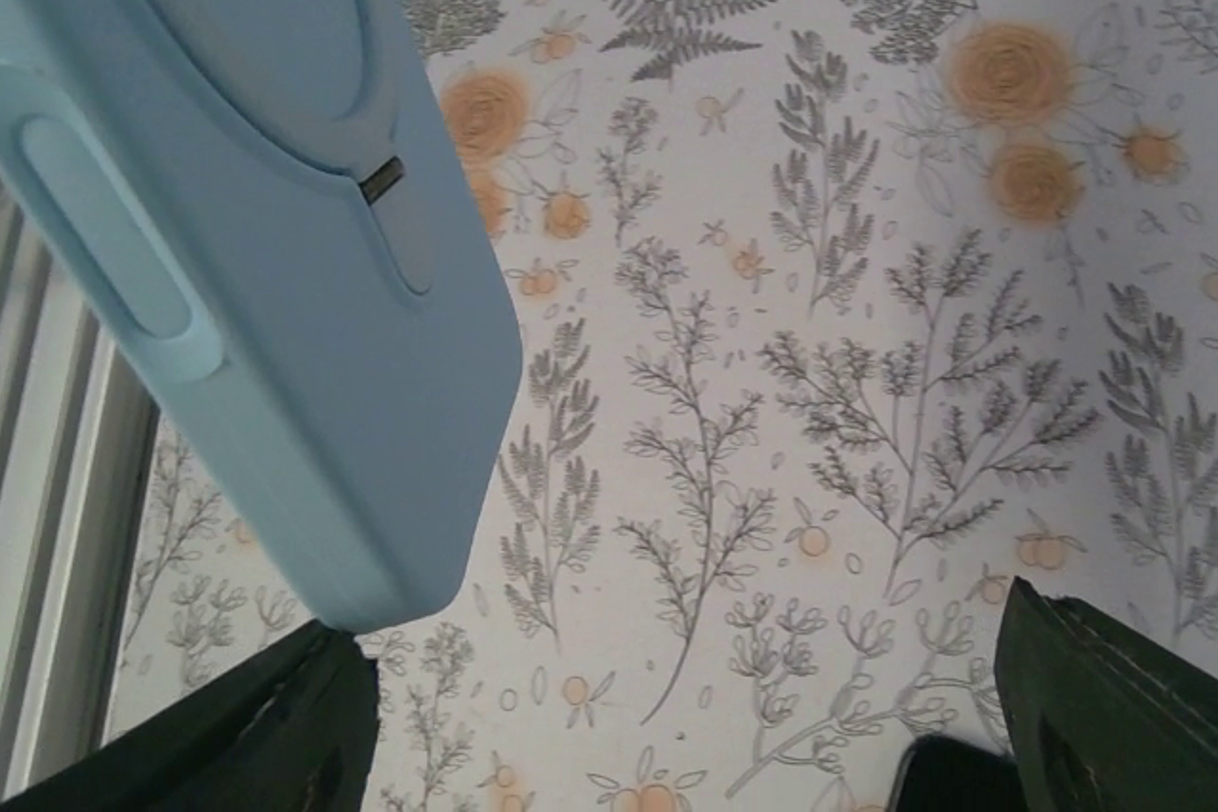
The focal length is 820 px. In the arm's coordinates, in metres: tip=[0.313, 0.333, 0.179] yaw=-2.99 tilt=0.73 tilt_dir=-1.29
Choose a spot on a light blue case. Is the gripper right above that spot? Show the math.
Light blue case: at (159, 39)
Where the gripper would land: (775, 620)
Offset right in the picture: about -0.039 m
Offset up in the picture: about 0.050 m
Picture right, in the arm's axes = (cos(yaw), sin(yaw)) = (cos(-2.99), sin(-2.99)) = (-0.989, -0.151)
Picture up, in the arm's axes = (-sin(yaw), cos(yaw)) = (0.151, -0.989)
Move = offset right * picture right + offset up * picture up = -0.039 * (-0.989, -0.151) + 0.050 * (0.151, -0.989) = (0.046, -0.044) m
Target = tip + move = (0.313, 0.333) + (0.046, -0.044) = (0.359, 0.289) m
Distance to move = sqrt(0.046^2 + (-0.044)^2) = 0.064 m
Lined up (within 0.02 m)? 0.064 >= 0.02, so no
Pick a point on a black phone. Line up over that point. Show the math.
Black phone: at (938, 765)
Where the gripper would land: (775, 620)
Offset right in the picture: about 0.045 m
Offset up in the picture: about -0.040 m
Picture right, in the arm's axes = (cos(yaw), sin(yaw)) = (cos(-2.99), sin(-2.99)) = (-0.989, -0.151)
Picture up, in the arm's axes = (-sin(yaw), cos(yaw)) = (0.151, -0.989)
Move = offset right * picture right + offset up * picture up = 0.045 * (-0.989, -0.151) + (-0.040) * (0.151, -0.989) = (-0.051, 0.033) m
Target = tip + move = (0.313, 0.333) + (-0.051, 0.033) = (0.262, 0.366) m
Distance to move = sqrt((-0.051)^2 + 0.033^2) = 0.061 m
Lined up already (within 0.02 m)? 0.061 >= 0.02, so no
